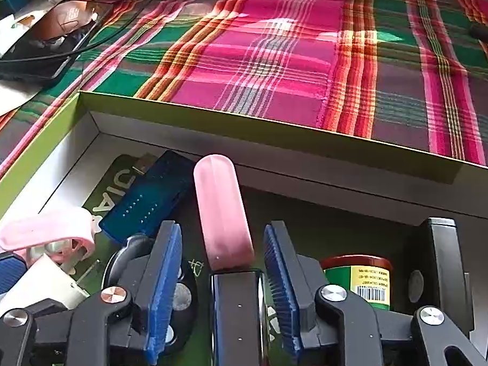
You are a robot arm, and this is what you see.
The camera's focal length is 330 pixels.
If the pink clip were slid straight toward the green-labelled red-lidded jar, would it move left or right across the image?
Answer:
right
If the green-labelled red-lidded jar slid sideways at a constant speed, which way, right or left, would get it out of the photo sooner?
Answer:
right
